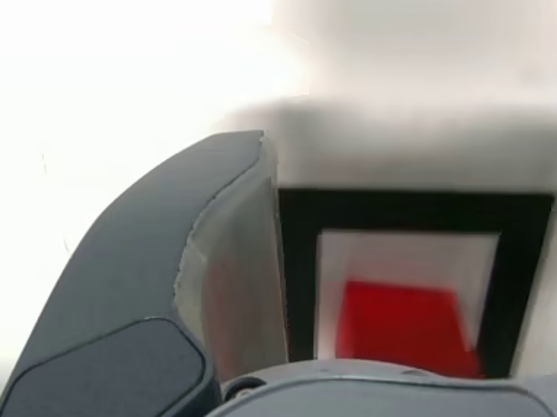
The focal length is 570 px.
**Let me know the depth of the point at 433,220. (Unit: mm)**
Approximately 198mm

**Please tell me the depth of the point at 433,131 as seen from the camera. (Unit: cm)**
Approximately 18.2cm

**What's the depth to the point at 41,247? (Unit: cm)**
Approximately 21.5cm

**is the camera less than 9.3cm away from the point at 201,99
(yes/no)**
No

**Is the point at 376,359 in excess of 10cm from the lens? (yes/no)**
Yes

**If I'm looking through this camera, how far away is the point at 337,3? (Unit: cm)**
Approximately 16.4cm

